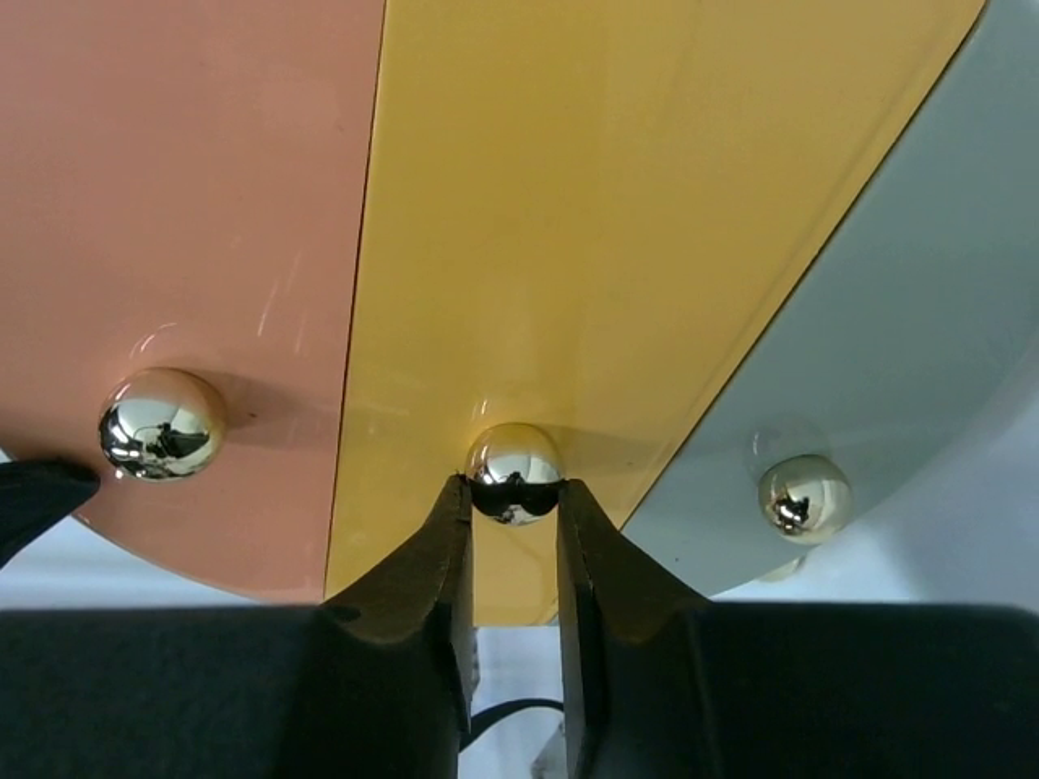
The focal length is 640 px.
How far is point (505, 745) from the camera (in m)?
0.568
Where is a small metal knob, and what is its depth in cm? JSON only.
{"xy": [164, 421], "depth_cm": 12.1}
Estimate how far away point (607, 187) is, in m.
0.103
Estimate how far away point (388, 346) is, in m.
0.124
